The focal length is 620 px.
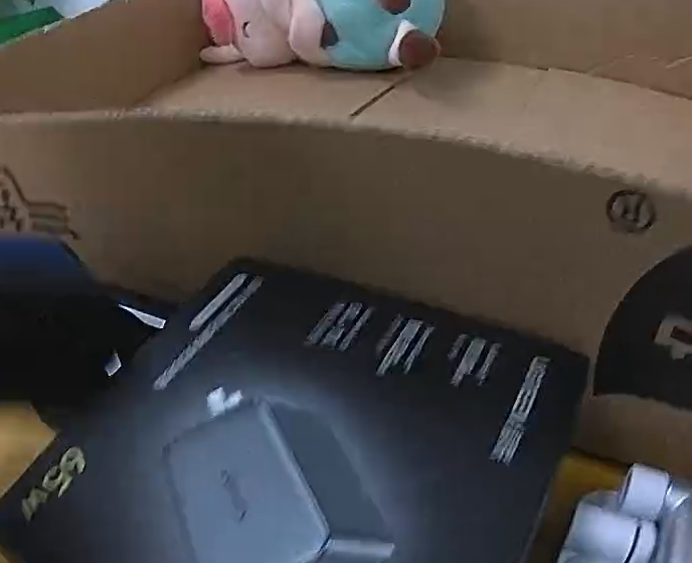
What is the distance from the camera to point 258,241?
165mm

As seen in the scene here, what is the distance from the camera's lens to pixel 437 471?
4.39 inches

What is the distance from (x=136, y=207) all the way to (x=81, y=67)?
0.250 m

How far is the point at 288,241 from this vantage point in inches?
6.28

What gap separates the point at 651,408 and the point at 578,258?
0.149 ft

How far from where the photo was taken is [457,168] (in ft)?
0.409

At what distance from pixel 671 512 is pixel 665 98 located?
1.139 ft

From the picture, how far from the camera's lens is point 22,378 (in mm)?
126

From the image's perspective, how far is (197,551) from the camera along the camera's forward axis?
0.326 feet

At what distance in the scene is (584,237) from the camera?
120 mm

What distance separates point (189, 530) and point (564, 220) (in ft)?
0.310

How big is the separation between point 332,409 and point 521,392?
40mm

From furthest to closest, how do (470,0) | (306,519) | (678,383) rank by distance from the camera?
(470,0) > (678,383) > (306,519)

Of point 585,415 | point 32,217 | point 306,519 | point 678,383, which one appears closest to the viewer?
point 306,519

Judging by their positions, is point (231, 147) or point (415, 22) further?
point (415, 22)

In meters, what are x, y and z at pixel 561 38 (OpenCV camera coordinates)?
(0.156, -0.180, 0.406)

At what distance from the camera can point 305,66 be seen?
431 mm

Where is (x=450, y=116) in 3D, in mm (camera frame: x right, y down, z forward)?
(60, -95, 342)

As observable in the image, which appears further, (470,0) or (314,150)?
(470,0)

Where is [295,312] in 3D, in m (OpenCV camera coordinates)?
(-0.012, 0.008, 0.149)

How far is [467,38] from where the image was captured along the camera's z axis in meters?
0.437

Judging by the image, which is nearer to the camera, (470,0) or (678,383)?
(678,383)

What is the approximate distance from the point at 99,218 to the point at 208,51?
0.314 meters
